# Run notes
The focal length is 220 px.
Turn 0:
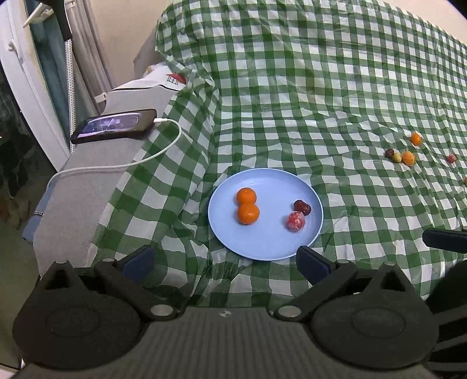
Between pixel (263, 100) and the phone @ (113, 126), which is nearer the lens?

phone @ (113, 126)

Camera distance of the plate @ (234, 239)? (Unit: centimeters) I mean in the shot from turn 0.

35.2

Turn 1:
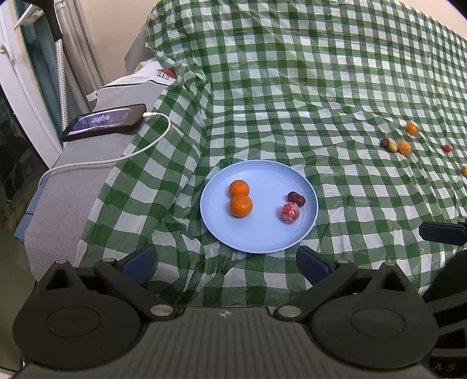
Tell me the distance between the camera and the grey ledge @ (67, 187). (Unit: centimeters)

23.5

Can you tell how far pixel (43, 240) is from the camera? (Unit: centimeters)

18.3

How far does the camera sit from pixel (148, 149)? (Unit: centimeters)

33.5

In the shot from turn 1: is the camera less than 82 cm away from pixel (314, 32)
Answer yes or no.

yes

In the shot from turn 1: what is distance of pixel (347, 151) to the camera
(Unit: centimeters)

45.2

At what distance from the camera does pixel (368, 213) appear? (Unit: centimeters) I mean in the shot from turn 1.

34.3

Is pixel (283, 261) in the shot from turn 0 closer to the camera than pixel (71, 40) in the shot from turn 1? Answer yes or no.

yes

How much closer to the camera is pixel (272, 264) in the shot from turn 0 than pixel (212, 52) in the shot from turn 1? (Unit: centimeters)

24.3

